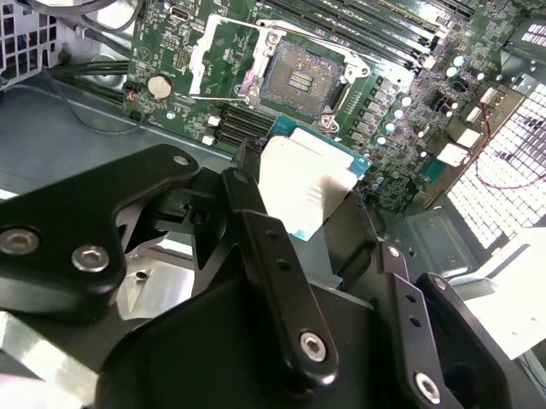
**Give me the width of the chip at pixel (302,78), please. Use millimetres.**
56 mm

